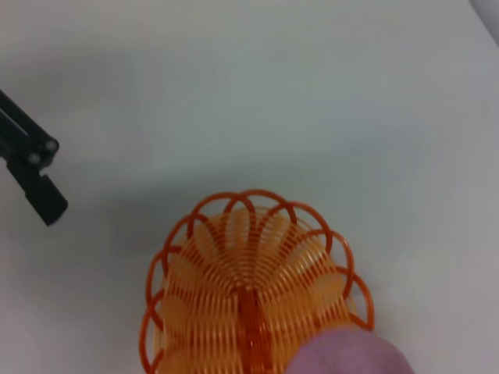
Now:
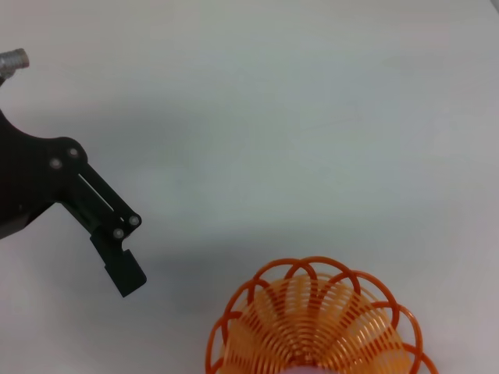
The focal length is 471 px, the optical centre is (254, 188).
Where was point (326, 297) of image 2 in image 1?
[264, 230]
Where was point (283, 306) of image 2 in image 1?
[223, 240]
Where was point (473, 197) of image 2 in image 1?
[409, 132]
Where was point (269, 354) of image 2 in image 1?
[210, 286]
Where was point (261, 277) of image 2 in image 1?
[200, 211]
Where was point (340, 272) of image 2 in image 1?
[277, 203]
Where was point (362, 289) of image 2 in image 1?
[298, 219]
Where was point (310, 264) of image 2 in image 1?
[248, 197]
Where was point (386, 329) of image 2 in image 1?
[321, 255]
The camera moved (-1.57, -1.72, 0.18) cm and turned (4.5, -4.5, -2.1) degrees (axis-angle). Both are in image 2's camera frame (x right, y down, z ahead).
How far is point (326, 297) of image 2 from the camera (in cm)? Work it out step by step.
In image 1: (264, 230)
Lens distortion: small
Corrected for the turn = (264, 230) rotated by (-4.5, 4.5, 2.1) degrees = (299, 269)
Shift in y = 269 - 297 = -28 px
Pixels from centre = 269 - 188 = 81 px
Depth = (focal length * move down - pixels from centre * move ahead) / shift = (471 * (-1.72) - 81 * 0.18) / (-28) = (-810.12 - 14.58) / (-28) = -824.7 / (-28) = 29.5 cm
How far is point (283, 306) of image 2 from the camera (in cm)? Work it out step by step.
In image 1: (223, 240)
Lens distortion: small
Corrected for the turn = (223, 240) rotated by (-4.5, 4.5, 2.1) degrees = (257, 277)
Shift in y = 277 - 306 = -29 px
Pixels from centre = 277 - 188 = 89 px
Depth = (focal length * move down - pixels from centre * move ahead) / shift = (471 * (-1.72) - 89 * 0.18) / (-29) = (-810.12 - 16.02) / (-29) = -826.14 / (-29) = 28.5 cm
